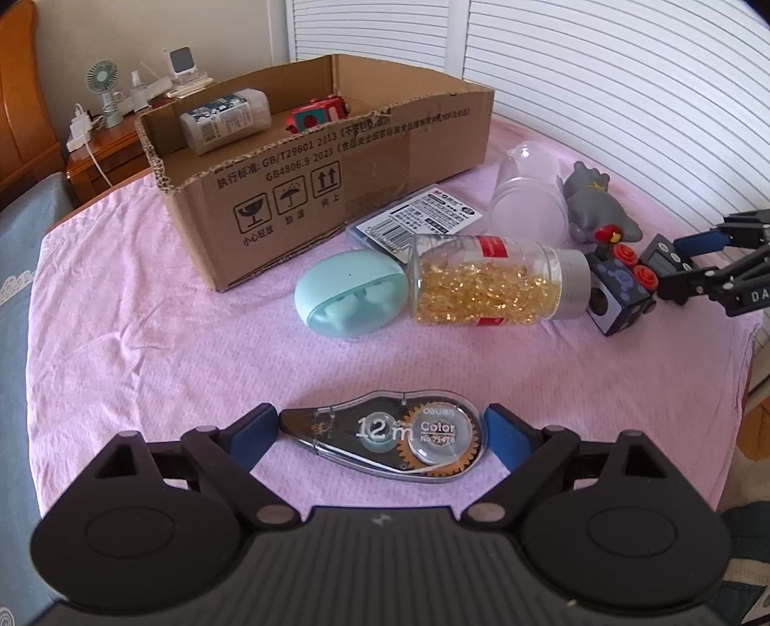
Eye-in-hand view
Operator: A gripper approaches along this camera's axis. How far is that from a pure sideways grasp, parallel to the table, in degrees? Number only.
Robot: 51
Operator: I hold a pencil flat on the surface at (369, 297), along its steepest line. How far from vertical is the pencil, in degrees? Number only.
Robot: 50
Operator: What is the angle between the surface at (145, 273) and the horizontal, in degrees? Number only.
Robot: 0
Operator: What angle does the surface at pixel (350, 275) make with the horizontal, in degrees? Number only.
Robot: 3
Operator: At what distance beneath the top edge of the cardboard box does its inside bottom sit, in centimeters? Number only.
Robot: 6
